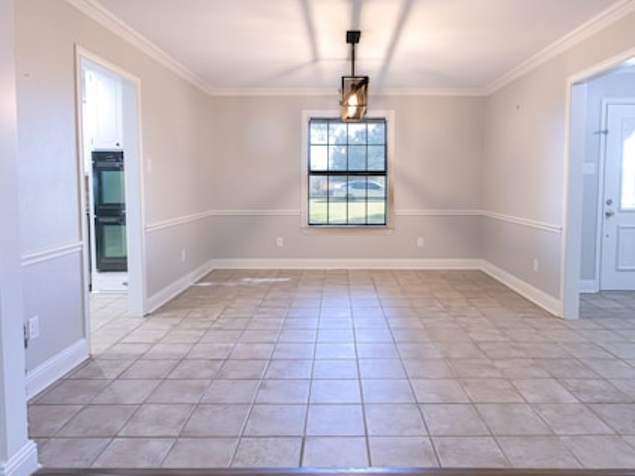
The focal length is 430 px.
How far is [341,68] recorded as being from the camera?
185 inches

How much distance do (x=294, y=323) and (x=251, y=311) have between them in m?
0.56

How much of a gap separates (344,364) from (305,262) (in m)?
3.20

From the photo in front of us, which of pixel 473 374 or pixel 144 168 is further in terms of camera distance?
pixel 144 168

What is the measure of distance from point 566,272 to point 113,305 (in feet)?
14.3

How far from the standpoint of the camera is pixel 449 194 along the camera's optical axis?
19.4ft

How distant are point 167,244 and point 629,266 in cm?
509

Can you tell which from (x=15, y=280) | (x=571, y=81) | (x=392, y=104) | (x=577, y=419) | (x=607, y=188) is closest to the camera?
(x=15, y=280)

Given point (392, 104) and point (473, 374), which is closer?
point (473, 374)

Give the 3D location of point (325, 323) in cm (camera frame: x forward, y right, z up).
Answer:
(382, 7, -73)

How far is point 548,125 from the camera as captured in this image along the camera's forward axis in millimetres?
4041

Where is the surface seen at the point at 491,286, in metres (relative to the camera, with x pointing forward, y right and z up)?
(5.10, 2.07, -0.56)

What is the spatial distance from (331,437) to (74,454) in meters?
1.16

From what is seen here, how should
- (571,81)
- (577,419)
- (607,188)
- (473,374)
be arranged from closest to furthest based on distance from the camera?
(577,419) → (473,374) → (571,81) → (607,188)

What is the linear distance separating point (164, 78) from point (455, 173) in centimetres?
384

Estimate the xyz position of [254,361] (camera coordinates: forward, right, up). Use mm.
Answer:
(3057, -424, -834)

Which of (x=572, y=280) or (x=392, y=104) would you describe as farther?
(x=392, y=104)

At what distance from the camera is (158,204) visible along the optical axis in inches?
168

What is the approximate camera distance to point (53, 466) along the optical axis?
1.97m

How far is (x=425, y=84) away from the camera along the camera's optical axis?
548 centimetres

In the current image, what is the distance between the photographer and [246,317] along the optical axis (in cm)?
401

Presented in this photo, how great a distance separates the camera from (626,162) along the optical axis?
15.2 ft

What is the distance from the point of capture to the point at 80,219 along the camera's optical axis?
303 cm
